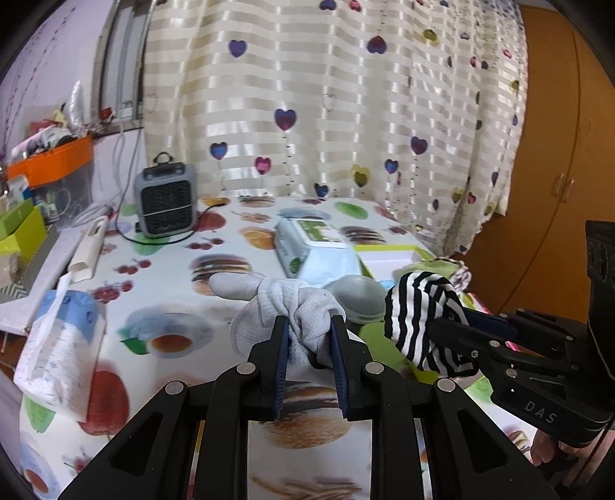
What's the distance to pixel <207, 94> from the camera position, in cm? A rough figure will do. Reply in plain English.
The estimated depth of pixel <207, 94> from the camera is 42 centimeters.
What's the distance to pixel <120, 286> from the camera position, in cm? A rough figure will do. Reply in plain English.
The estimated depth of pixel <120, 286> from the camera is 27 centimeters.
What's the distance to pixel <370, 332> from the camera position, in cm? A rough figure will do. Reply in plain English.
The estimated depth of pixel <370, 332> from the camera is 21 centimeters.
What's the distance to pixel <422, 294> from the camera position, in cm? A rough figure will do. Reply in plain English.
The estimated depth of pixel <422, 294> from the camera is 14 centimeters.
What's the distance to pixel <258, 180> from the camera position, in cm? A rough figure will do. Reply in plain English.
The estimated depth of pixel <258, 180> from the camera is 60 centimeters.
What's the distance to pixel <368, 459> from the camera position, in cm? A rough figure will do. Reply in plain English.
The estimated depth of pixel <368, 459> from the camera is 16 centimeters.
